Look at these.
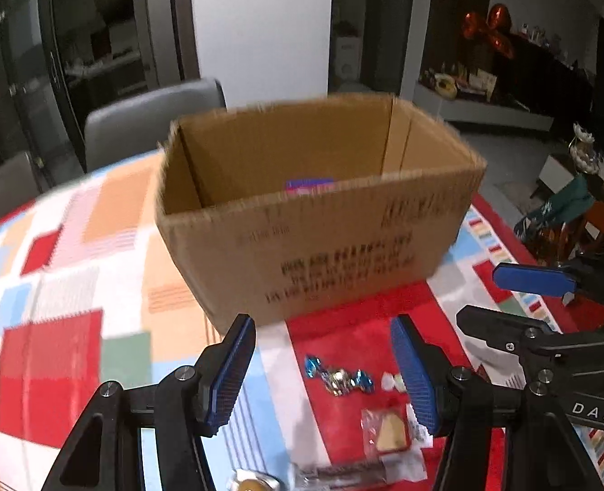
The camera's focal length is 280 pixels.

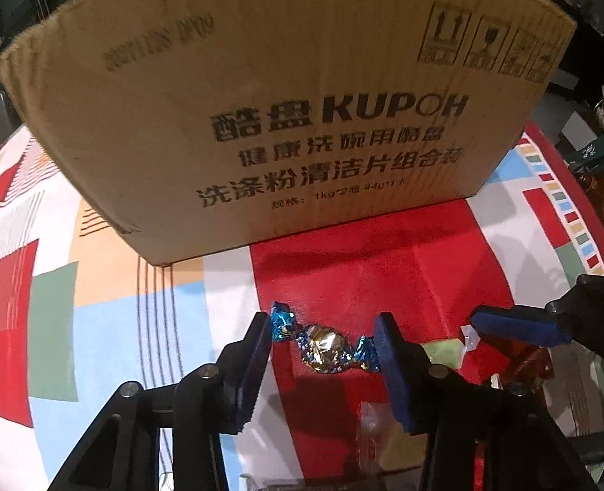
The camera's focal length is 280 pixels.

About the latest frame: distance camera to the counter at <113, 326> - 5.8 inches
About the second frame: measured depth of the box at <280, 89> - 3.1 inches
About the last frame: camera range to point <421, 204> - 6.8 inches
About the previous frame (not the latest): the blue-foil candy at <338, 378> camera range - 8.3 inches
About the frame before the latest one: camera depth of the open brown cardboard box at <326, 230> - 6.9 inches
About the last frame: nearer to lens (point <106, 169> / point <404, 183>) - point <106, 169>
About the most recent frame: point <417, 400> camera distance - 2.6 inches
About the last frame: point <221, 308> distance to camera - 6.0 inches
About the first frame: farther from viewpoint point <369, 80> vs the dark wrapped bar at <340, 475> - point <369, 80>
